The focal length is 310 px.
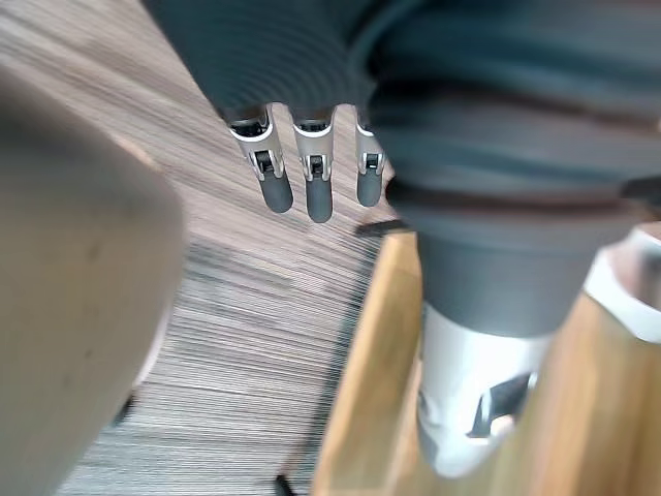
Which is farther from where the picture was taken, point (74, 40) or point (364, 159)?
point (74, 40)

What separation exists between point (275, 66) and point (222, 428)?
2.083 feet

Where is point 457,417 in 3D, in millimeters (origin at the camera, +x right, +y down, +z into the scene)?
(28, 37, 73)

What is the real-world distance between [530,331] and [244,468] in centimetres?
68.0

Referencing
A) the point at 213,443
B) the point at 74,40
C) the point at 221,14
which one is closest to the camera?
the point at 221,14

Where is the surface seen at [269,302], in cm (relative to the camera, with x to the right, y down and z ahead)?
(-13.5, 8.6, 60.0)

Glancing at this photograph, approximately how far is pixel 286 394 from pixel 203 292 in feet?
0.86

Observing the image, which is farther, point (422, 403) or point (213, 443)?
point (213, 443)

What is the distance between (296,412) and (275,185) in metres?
0.59

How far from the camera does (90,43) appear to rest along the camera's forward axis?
0.46m

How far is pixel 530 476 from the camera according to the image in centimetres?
29.5

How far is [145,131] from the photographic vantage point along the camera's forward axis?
1.614 ft

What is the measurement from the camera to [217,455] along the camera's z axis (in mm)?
559

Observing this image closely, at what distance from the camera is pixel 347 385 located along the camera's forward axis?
0.59 m

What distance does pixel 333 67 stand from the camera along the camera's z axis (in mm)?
64

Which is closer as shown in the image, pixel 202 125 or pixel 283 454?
pixel 202 125

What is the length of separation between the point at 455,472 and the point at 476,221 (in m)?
0.07

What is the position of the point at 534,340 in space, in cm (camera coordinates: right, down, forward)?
(3.8, 1.6, 6.1)

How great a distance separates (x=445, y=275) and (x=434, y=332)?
16 millimetres

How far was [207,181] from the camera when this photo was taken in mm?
538

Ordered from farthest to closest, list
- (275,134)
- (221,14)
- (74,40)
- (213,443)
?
(213,443) > (74,40) > (275,134) > (221,14)

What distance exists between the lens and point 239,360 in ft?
1.89

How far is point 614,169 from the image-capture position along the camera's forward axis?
0.156ft
